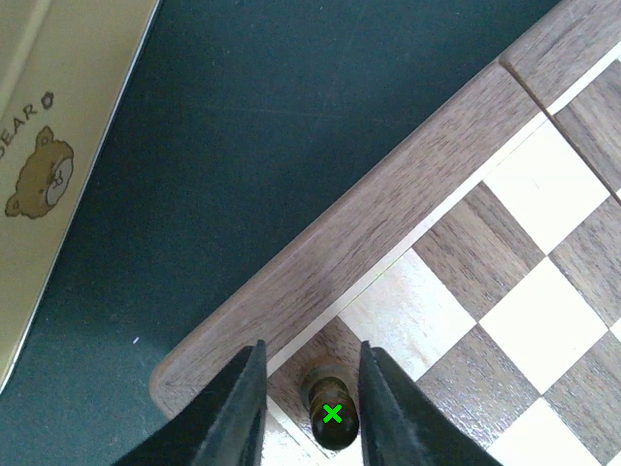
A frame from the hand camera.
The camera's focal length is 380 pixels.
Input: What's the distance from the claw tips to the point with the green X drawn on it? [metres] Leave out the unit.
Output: 0.013
